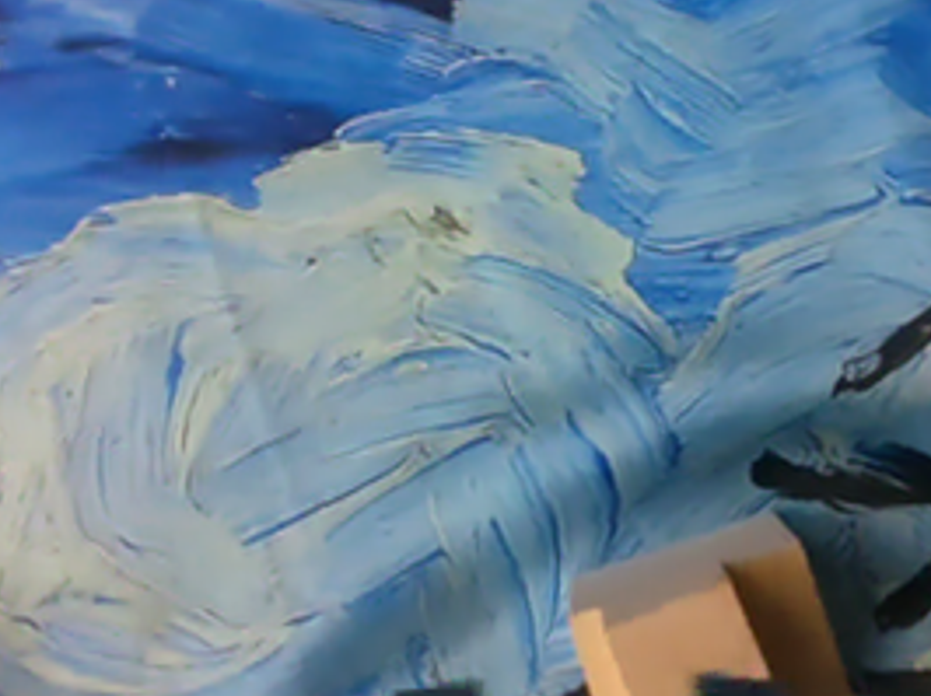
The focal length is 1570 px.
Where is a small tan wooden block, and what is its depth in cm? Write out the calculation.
Location: (701, 610)
Opposite edges: (589, 683), (822, 606)
Span in the image = sqrt((822 - 589)^2 + (683 - 606)^2) = 245 px
True span ≈ 5.8 cm
Distance from the camera = focal length * true span / span in the image = 1570 * 5.8 / 245 = 37.2 cm
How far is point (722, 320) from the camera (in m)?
0.429
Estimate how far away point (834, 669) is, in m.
0.372
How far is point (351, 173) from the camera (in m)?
0.429
